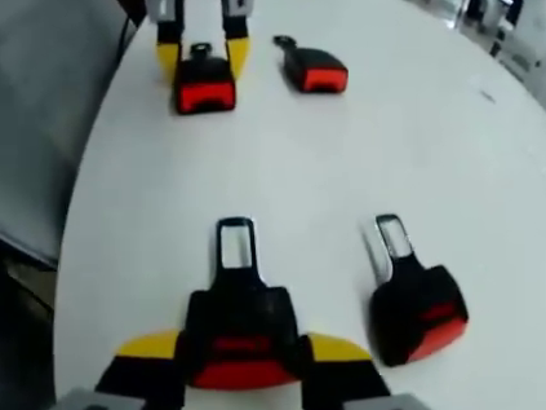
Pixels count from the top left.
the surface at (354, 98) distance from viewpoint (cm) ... 26.1
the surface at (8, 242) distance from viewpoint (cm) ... 10.6
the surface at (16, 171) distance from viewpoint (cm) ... 11.9
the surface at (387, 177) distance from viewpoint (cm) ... 20.0
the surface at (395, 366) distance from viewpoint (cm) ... 11.8
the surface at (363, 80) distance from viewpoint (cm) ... 29.0
